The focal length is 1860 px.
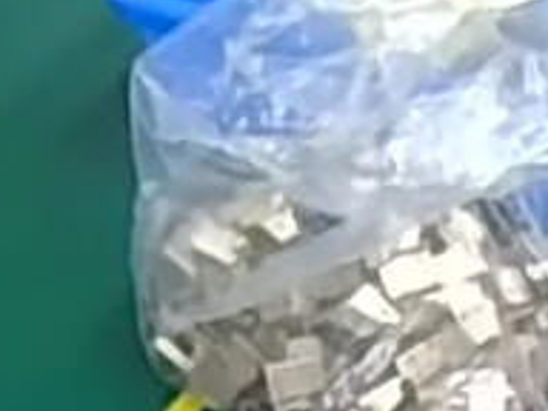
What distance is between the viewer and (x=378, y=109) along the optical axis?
1.967ft

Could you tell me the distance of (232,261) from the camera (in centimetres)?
65.1

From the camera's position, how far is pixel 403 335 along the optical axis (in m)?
0.613

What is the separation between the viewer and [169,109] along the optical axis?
24.61 inches

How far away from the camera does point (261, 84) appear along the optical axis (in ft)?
2.060

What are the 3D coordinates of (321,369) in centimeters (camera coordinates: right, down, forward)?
(1.5, 5.3, 60.2)

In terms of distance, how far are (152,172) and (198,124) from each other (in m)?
0.024

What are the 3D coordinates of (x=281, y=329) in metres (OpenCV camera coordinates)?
(0.002, 0.041, 0.616)

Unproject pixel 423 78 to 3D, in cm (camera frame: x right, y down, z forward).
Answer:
(4.8, -4.1, 60.0)

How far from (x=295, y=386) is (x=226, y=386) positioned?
25 millimetres

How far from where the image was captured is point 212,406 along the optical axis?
61.9cm

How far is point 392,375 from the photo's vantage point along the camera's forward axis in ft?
1.973

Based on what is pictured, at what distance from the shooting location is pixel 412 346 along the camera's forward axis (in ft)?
2.004

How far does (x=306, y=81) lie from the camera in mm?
598
